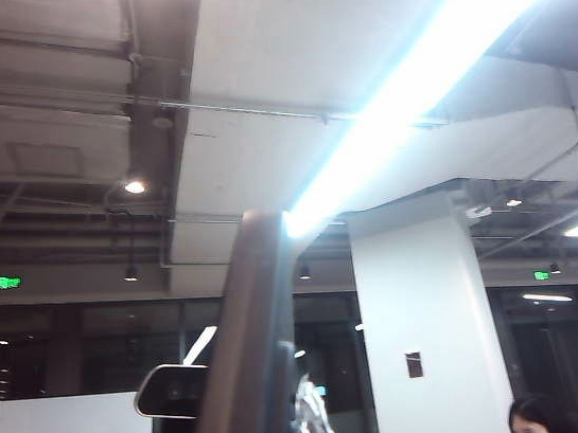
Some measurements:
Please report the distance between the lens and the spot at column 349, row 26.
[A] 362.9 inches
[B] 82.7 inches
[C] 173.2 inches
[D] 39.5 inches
B
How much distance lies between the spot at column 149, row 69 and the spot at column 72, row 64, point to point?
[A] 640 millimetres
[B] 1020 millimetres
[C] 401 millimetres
C
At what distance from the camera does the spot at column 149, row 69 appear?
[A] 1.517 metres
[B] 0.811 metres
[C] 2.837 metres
C
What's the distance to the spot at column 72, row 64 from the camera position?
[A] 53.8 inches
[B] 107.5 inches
B
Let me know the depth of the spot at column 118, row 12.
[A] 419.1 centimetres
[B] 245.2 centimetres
B
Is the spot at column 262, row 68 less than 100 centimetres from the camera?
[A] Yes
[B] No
B
